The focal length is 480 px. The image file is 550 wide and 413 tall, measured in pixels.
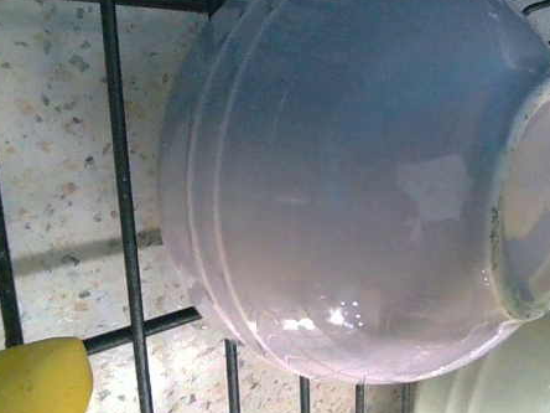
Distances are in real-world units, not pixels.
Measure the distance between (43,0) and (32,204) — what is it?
5.0 cm

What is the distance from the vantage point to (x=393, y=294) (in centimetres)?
8.8

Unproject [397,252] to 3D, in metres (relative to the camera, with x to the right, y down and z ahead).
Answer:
(0.022, 0.008, 0.086)

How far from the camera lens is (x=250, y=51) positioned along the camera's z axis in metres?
0.10

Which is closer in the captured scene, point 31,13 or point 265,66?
point 265,66

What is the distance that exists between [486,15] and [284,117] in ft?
0.15

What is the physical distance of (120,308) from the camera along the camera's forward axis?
14.5 cm

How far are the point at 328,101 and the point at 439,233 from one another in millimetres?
31

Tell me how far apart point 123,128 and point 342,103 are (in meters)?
0.05

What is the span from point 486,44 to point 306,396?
14.0 cm

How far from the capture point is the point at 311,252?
8.9 centimetres

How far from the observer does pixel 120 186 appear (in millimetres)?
114

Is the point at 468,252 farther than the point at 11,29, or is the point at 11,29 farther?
the point at 11,29

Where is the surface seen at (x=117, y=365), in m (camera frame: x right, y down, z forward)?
(-0.046, 0.047, 0.148)

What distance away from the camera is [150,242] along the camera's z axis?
147 mm

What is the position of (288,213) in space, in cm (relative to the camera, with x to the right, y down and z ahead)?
(0.3, 0.1, 8.9)

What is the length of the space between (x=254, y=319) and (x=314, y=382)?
0.11 metres

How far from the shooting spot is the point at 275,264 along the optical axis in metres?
0.09

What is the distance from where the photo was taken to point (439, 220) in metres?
0.08

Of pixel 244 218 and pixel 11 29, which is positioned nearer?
pixel 244 218

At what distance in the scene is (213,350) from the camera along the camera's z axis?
0.17m
